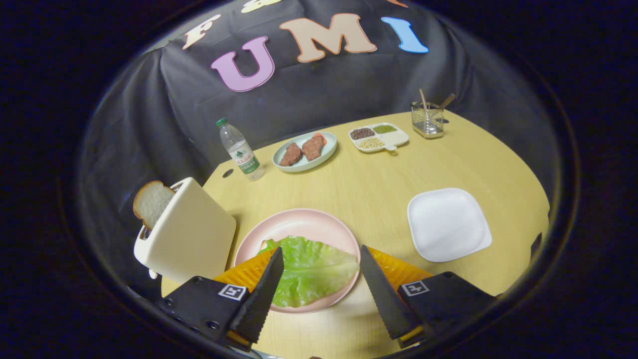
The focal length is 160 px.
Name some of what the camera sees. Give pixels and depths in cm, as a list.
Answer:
- bottle (240, 149): 40.1 cm
- pink plate (299, 222): 27.4 cm
- white square tray (448, 224): 18.5 cm
- round wooden table (379, 184): 30.9 cm
- greens (311, 269): 18.8 cm
- cream toaster (192, 234): 19.0 cm

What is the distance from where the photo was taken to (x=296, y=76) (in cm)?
54.9

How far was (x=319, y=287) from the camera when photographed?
6.50 inches

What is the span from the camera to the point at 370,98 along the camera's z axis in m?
0.624

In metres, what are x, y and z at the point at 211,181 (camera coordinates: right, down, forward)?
(-0.500, -0.022, 0.606)

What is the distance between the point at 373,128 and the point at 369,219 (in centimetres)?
37.6

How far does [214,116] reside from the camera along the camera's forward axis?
634mm

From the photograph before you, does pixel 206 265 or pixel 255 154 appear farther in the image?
pixel 255 154

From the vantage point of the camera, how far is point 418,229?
7.97 inches

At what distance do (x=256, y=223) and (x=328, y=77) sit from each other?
69.4cm

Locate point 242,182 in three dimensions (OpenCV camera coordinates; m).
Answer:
(-0.260, -0.012, 0.486)

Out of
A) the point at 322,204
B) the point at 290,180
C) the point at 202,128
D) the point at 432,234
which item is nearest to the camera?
the point at 432,234

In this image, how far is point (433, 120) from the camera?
349 millimetres

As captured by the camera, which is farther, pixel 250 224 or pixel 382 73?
pixel 382 73

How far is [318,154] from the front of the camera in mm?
440

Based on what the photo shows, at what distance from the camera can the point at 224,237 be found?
0.864ft

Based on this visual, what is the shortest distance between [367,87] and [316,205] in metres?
0.649

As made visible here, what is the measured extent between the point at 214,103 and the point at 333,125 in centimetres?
63.2
